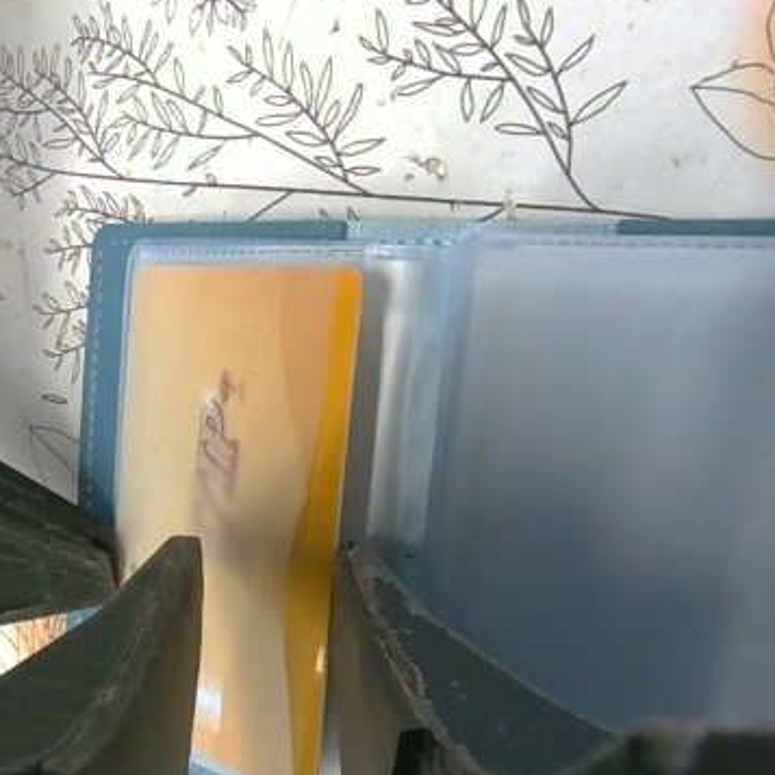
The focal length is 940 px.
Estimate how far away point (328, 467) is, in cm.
14.6
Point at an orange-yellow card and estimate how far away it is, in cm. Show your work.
Position in the image: (242, 328)
Edges: (206, 757), (248, 268)
Apparent size = √((248 − 206)² + (757 − 268)²) = 491 px
Actual size ≈ 8.5 cm
Depth = focal length × actual size / apparent size = 940 × 8.5 / 491 = 16.3 cm
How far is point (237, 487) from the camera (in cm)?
15.7
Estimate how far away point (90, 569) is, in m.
0.173
